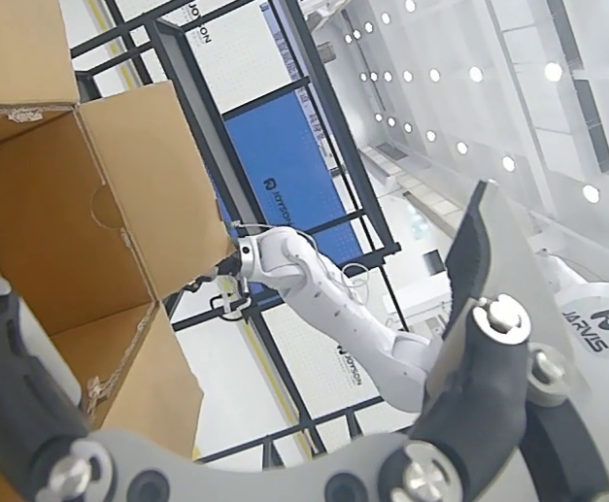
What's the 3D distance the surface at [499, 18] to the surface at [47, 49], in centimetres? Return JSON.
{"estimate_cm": 578}
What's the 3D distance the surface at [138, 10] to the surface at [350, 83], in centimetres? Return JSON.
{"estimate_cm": 388}
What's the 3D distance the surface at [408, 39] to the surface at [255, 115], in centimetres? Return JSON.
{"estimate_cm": 397}
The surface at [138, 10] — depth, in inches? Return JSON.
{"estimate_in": 112}
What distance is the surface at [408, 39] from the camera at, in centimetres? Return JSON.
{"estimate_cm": 615}
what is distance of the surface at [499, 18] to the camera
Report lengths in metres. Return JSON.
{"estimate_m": 5.04}
